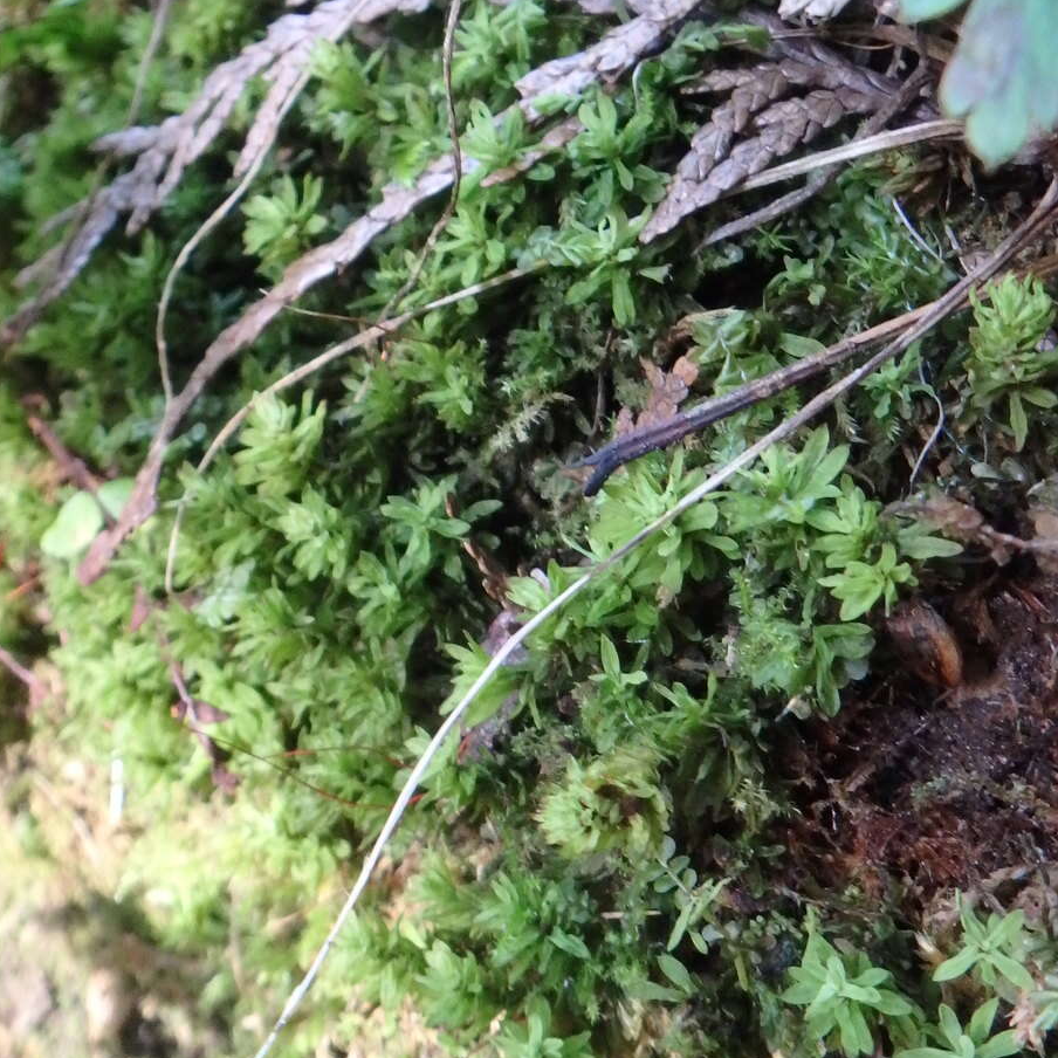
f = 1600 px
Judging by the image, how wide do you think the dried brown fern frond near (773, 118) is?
I'd say 7 mm.
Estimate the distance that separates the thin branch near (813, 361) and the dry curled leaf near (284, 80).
The distance is about 50 mm.
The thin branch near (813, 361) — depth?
Estimated at 106 mm.
